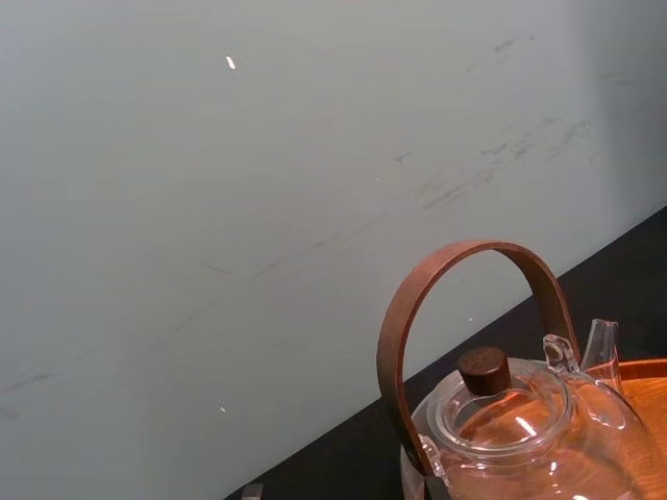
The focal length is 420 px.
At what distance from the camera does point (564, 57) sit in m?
0.47

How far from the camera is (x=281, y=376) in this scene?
1.455ft

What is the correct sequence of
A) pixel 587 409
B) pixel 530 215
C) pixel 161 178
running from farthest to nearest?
pixel 530 215
pixel 161 178
pixel 587 409

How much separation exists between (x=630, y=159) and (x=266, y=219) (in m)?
0.48

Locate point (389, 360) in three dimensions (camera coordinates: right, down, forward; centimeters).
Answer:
(2.4, 5.1, 18.9)

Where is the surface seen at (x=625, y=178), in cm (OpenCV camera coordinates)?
(38.0, -9.4, 54.0)

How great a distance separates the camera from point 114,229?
373 mm

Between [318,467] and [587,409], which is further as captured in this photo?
[318,467]

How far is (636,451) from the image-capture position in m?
0.19

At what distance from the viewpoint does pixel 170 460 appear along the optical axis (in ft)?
1.41

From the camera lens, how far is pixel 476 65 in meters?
0.44

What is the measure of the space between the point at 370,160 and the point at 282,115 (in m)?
0.10

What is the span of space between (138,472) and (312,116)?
40.3 cm

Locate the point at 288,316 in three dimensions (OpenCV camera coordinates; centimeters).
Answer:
(-5.1, 6.9, 43.3)

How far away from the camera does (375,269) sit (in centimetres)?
45.1

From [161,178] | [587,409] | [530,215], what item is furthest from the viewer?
[530,215]

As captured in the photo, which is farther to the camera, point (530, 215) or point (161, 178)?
point (530, 215)

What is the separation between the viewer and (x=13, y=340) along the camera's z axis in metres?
0.37

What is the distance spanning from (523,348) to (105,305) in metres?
0.43

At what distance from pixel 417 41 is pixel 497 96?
113 millimetres

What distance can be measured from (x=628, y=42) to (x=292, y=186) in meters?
0.45

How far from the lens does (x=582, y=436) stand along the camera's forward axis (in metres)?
0.19

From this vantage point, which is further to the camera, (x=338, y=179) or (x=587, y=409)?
(x=338, y=179)
